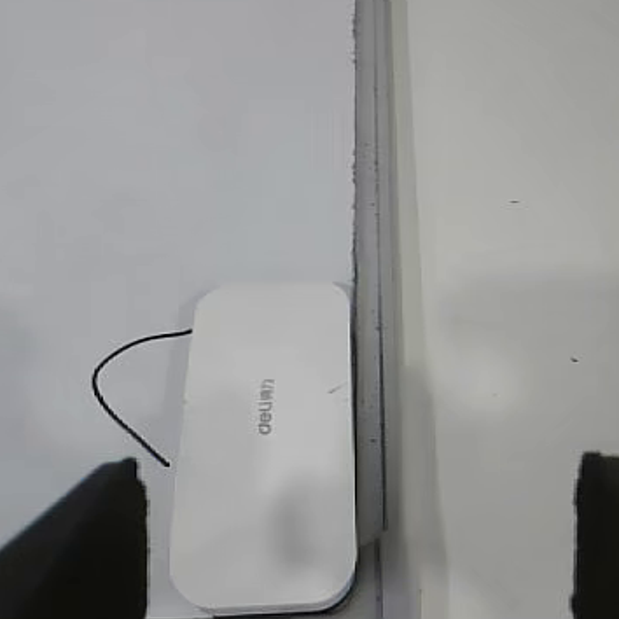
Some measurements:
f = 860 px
How about the white eraser, does it exceed 0.02 m across?
=> yep
